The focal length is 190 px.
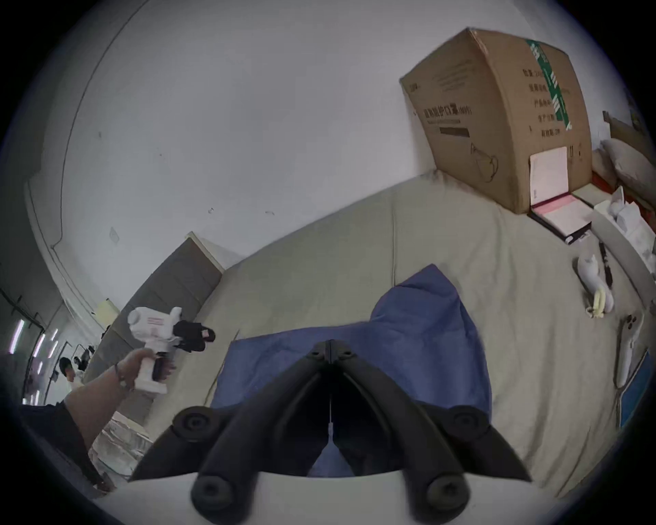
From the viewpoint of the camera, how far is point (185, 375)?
52.9cm

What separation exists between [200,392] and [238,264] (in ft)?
2.914

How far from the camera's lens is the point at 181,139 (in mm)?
775

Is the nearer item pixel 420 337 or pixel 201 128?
pixel 420 337

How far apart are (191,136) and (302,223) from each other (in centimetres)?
86.7

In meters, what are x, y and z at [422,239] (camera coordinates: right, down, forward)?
(0.256, -0.063, 0.482)

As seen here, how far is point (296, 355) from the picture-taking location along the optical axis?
391mm

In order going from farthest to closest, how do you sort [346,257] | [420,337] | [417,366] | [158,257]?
[158,257] → [346,257] → [420,337] → [417,366]

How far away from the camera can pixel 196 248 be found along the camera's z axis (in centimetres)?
113.9

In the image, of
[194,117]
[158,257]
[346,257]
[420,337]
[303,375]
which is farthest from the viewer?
[158,257]

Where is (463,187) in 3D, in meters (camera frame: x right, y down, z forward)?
(0.508, -0.284, 0.577)

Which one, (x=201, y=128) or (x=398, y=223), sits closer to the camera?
(x=398, y=223)

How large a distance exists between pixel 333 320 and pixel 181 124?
4.288ft

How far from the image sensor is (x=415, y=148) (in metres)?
0.797

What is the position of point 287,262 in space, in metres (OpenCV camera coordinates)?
(-0.170, -0.002, 0.806)

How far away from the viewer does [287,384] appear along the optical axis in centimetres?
6.8

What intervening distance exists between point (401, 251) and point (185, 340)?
58.6 cm

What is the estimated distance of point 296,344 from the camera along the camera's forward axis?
41.7 cm

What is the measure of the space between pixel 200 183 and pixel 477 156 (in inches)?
53.37

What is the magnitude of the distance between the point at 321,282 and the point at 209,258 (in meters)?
1.049

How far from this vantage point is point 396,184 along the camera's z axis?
912 millimetres

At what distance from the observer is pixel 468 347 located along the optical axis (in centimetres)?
23.2
